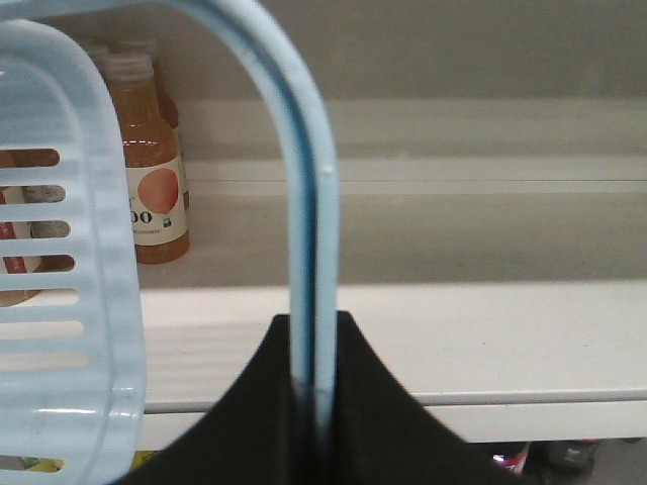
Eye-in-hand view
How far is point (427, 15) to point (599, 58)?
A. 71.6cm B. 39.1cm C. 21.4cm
C
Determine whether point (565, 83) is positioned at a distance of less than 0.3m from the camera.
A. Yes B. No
B
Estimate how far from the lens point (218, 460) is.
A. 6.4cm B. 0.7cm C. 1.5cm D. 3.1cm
A
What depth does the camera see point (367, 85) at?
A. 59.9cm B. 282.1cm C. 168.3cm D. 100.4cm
A
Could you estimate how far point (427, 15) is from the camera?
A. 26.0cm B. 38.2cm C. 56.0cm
C
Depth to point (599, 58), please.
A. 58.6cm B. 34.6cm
A
